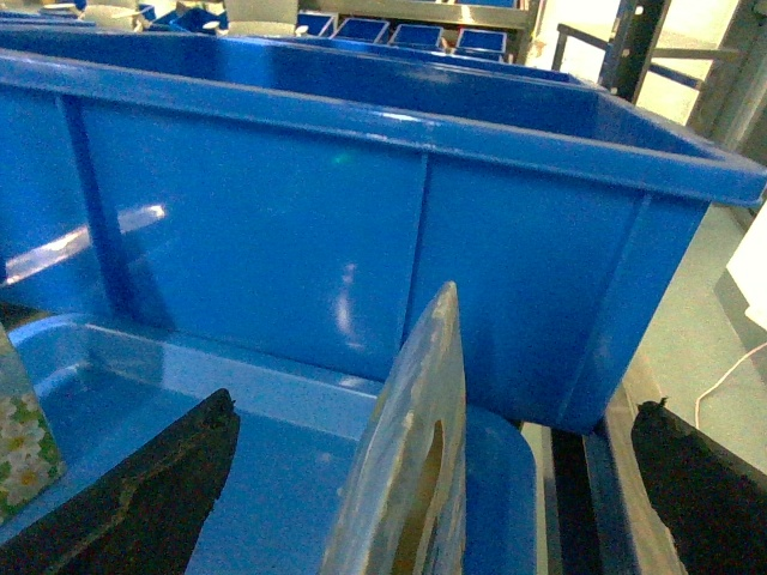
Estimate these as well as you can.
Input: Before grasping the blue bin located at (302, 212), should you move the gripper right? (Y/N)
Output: N
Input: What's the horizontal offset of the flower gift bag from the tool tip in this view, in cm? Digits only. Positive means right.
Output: -17.9
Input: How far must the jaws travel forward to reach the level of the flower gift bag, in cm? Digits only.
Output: 7.5
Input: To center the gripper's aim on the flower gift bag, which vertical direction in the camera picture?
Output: down
